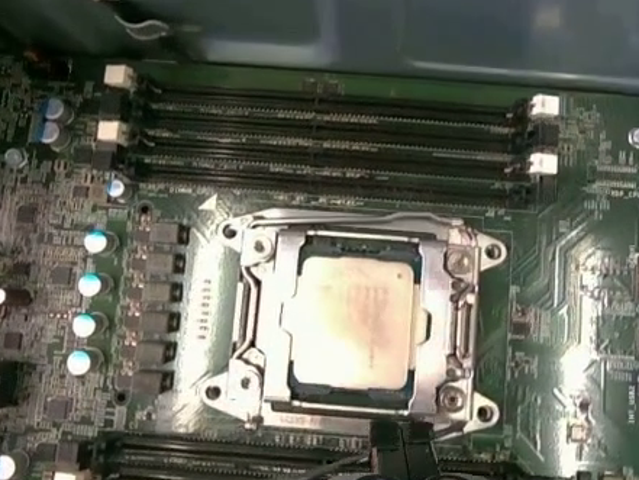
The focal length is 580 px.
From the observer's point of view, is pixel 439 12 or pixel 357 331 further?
pixel 357 331

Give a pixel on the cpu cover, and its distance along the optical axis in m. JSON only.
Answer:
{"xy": [462, 309], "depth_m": 0.193}

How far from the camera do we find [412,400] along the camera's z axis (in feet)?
0.62

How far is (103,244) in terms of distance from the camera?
0.667 feet

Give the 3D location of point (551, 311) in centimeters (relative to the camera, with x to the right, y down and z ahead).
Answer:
(8.2, 2.5, 19.7)

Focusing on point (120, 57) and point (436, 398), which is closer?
point (436, 398)

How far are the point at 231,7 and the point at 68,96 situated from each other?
77 mm

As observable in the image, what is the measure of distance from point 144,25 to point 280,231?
8.2 cm

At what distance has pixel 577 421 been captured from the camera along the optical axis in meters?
0.19

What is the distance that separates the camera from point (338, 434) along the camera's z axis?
7.73 inches

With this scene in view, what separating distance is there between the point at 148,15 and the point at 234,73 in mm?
35

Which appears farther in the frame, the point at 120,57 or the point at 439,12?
the point at 120,57

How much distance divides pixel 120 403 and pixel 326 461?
74 mm

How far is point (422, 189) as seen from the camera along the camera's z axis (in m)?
0.20

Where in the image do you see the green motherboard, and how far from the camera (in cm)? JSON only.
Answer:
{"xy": [600, 293], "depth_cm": 19.6}

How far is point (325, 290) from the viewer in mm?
196

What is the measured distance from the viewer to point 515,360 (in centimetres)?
19.6

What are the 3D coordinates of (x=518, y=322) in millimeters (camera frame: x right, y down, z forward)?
(70, 29, 197)

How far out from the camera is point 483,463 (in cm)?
19.1
